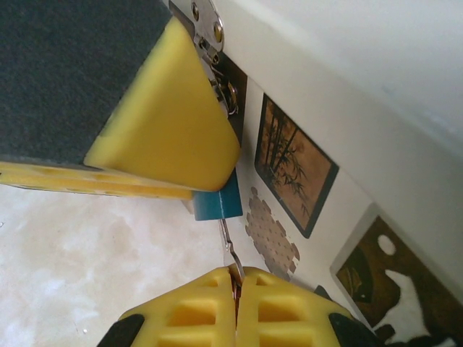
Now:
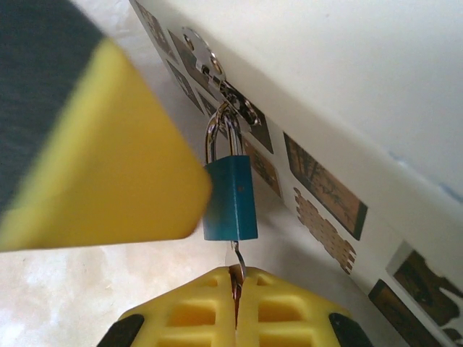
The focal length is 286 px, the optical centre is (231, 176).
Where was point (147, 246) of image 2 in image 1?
[167, 225]
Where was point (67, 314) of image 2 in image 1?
[101, 273]
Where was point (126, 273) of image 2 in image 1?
[150, 244]
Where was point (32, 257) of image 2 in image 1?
[66, 230]
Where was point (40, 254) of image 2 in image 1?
[73, 227]
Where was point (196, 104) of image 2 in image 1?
hidden
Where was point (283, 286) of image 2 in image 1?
on the gripper
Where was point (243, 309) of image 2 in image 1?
on the gripper
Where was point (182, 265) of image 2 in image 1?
[195, 240]
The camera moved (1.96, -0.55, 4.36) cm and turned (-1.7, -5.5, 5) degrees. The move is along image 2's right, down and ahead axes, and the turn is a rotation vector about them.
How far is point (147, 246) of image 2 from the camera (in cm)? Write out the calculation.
In image 1: (167, 225)
Lens distortion: small
Corrected for the turn = (167, 225) rotated by (1.7, 5.5, -5) degrees = (200, 220)
Parallax in x = 200 − 147 = 53 px
Pixels from centre = 200 − 231 = -31 px
Depth = (focal length × move right − pixels from centre × move ahead) ÷ parallax = (286 × 1.96 − (-31) × 4.36) ÷ 53 = (560.56 − (-135.16)) ÷ 53 = 695.72 ÷ 53 = 13.1 cm
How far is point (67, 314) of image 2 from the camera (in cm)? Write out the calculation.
In image 1: (101, 273)
Lens distortion: small
Corrected for the turn = (101, 273) rotated by (1.7, 5.5, -5) degrees = (142, 270)
Parallax in x = 142 − 67 = 75 px
Pixels from centre = 142 − 231 = -89 px
Depth = (focal length × move right − pixels from centre × move ahead) ÷ parallax = (286 × 1.96 − (-89) × 4.36) ÷ 75 = (560.56 − (-388.04)) ÷ 75 = 948.6 ÷ 75 = 12.6 cm
